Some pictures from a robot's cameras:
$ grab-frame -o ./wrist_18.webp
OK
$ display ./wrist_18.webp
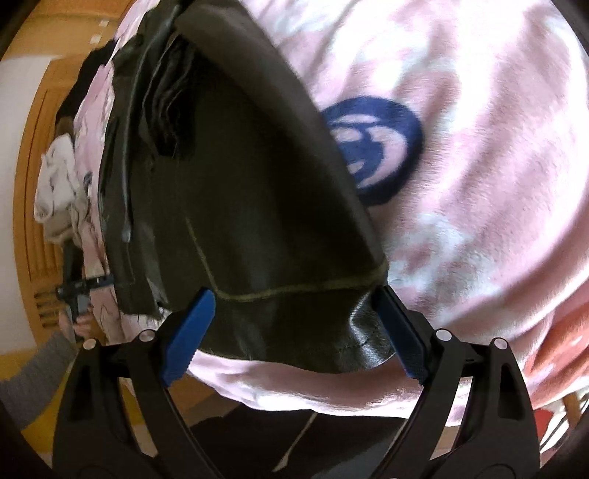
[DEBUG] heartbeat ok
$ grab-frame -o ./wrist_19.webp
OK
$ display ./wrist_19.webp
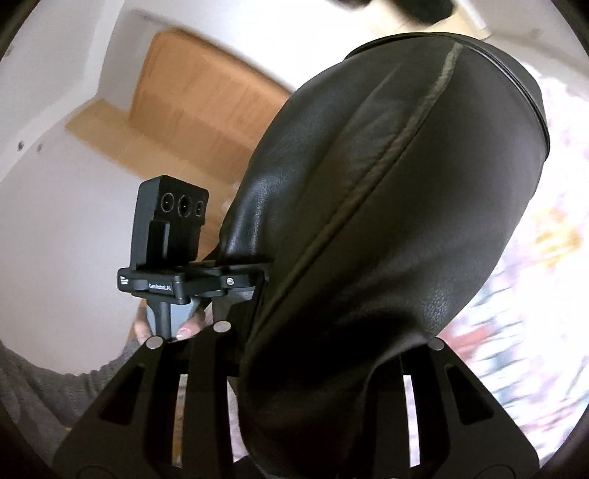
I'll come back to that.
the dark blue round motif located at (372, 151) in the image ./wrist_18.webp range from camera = 10.7 cm
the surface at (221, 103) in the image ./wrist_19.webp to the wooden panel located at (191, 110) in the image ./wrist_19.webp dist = 29.2 cm
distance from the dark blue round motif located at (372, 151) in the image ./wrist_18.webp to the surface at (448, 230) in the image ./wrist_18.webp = 5.5 cm
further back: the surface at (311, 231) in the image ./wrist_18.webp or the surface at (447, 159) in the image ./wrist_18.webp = The surface at (311, 231) in the image ./wrist_18.webp
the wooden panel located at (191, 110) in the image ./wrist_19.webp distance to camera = 159.6 cm
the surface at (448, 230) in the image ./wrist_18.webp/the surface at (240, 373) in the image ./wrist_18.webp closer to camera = The surface at (448, 230) in the image ./wrist_18.webp
